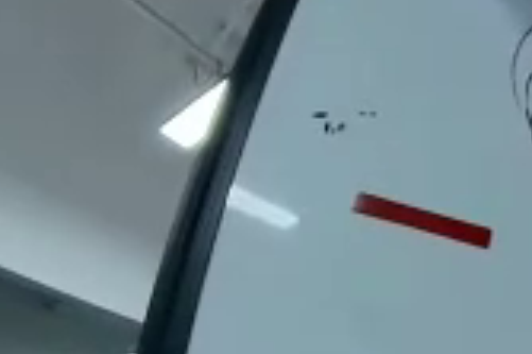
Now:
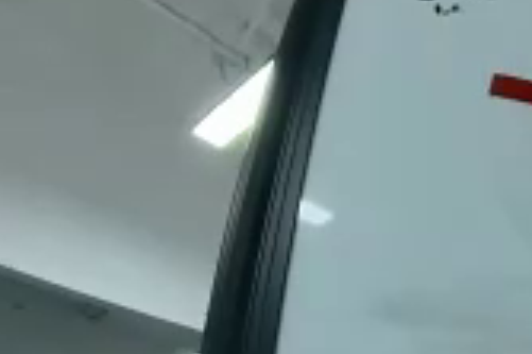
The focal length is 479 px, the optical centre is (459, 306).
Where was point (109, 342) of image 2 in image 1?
[61, 333]
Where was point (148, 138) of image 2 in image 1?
[112, 135]
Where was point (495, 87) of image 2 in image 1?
[357, 205]
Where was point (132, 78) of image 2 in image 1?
[102, 70]
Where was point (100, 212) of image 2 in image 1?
[61, 202]
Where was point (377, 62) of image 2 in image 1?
[270, 177]
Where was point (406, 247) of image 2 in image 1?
[271, 337]
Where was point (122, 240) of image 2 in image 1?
[81, 233]
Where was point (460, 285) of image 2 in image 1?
out of view
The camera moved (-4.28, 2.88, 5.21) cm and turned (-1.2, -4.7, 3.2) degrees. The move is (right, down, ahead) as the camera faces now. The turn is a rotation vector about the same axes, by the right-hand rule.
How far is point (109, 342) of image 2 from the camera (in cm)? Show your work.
Match in image 1: (61, 333)
Lens distortion: too large to triangulate
Estimated depth ≈ 313.2 cm
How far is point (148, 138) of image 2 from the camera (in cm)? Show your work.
Match in image 1: (112, 135)
Lens distortion: too large to triangulate
Estimated depth ≈ 268.2 cm
